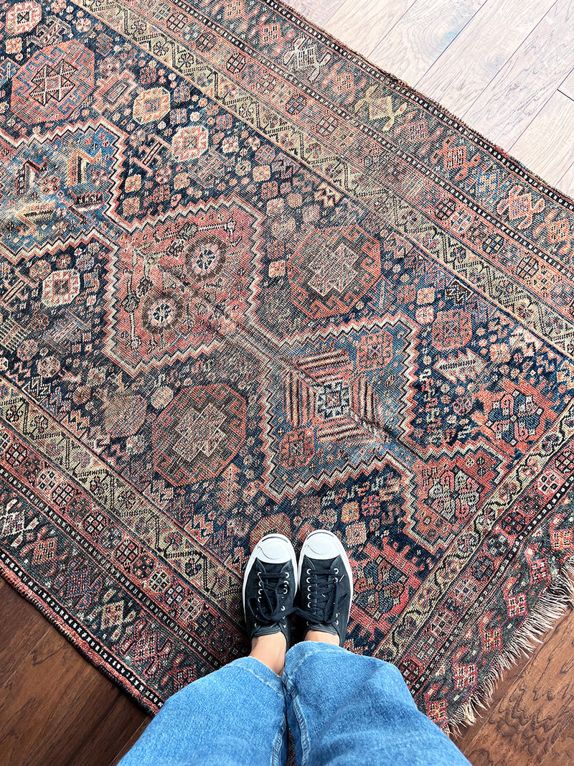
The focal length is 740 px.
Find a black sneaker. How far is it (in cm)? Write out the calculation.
Location: (270, 587)
Endpoints: (265, 635), (275, 535)
Size in pixels = sqrt((275 - 265)**2 + (635 - 535)**2) = 100 px
Real size ~ 20.0 cm
Distance from the camera = focal length * real size / size in pixels = 740 * 20.0 / 100 = 148.0 cm
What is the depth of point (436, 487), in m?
1.483
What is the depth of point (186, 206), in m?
1.580
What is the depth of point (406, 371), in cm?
151.4
